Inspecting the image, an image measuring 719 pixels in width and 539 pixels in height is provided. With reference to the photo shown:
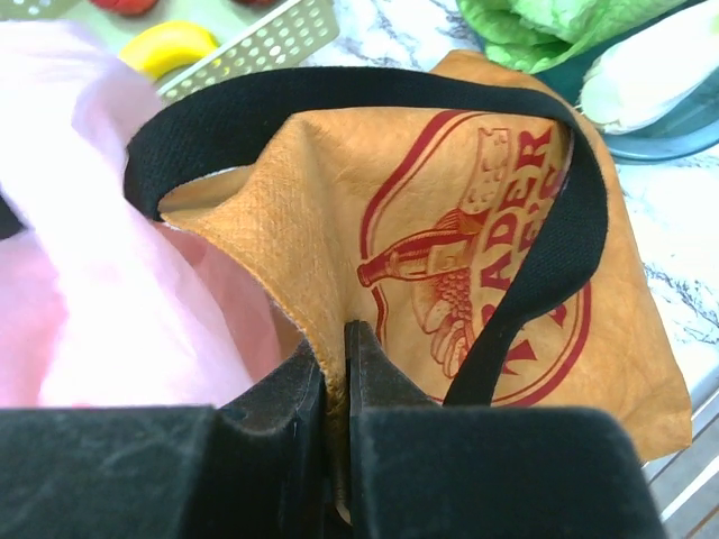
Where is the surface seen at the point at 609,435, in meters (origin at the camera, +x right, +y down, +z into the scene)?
(0.019, 0.012, 0.033)

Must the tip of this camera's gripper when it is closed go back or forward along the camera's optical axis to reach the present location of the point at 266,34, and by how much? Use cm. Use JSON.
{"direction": "forward", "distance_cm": 20.2}

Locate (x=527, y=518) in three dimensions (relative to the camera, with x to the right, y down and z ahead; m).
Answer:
(0.011, 0.016, 0.029)

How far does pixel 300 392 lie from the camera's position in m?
0.085

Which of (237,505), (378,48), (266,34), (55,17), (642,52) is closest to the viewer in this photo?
(237,505)

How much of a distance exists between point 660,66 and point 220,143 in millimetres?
260

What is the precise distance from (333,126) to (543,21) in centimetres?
19.2

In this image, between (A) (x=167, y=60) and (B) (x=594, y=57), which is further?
(A) (x=167, y=60)

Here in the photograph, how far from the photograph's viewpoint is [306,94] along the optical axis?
6.13 inches

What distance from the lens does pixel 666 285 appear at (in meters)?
0.357

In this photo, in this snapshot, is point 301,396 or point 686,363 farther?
point 686,363

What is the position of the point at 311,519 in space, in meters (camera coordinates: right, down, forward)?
(-0.008, 0.041, 0.072)

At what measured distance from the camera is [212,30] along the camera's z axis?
42.9 centimetres

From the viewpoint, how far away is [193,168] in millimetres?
141

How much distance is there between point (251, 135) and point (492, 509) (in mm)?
141

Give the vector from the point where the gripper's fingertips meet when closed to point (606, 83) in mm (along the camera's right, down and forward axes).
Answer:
(151, -132, 111)

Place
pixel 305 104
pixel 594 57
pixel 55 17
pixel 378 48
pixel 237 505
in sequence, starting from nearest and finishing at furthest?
pixel 237 505 → pixel 305 104 → pixel 594 57 → pixel 378 48 → pixel 55 17

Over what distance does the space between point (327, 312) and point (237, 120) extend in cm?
7.5

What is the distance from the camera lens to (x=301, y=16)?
354 mm

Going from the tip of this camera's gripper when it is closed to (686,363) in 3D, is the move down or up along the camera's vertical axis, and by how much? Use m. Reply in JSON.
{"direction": "down", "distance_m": 0.054}

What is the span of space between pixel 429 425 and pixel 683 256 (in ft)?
1.356

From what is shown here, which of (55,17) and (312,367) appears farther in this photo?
(55,17)

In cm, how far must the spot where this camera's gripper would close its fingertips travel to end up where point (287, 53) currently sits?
33.0

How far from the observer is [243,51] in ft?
1.164

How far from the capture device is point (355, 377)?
0.094 m

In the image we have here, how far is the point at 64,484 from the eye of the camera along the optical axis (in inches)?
1.21
